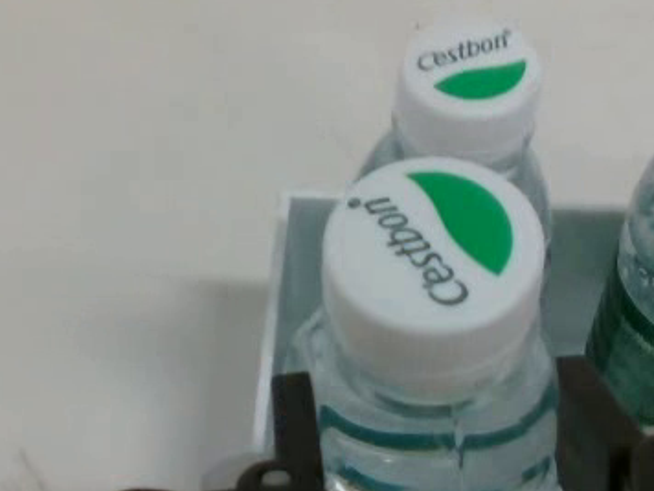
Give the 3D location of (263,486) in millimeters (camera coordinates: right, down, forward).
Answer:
(-8, 31, 143)

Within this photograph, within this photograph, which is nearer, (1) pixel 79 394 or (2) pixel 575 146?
(1) pixel 79 394

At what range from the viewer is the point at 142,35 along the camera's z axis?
0.530 m

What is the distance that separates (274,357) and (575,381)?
15.9 centimetres

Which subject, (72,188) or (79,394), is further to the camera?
(72,188)

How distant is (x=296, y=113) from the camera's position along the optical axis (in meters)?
0.500

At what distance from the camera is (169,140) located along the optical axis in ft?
1.612

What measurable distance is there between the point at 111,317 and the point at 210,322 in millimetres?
40

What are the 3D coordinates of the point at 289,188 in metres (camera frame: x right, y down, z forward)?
(-0.016, -0.024, 0.475)

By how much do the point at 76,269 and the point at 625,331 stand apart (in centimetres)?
22.4

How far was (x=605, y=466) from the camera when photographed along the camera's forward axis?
0.529ft

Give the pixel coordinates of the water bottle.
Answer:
(441, 411)

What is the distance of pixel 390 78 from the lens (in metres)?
0.512

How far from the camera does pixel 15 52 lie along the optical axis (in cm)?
52.6

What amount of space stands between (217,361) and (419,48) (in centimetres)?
20.4

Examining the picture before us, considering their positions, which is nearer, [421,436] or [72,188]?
[421,436]

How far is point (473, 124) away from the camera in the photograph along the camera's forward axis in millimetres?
243

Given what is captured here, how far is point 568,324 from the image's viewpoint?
15.96 inches
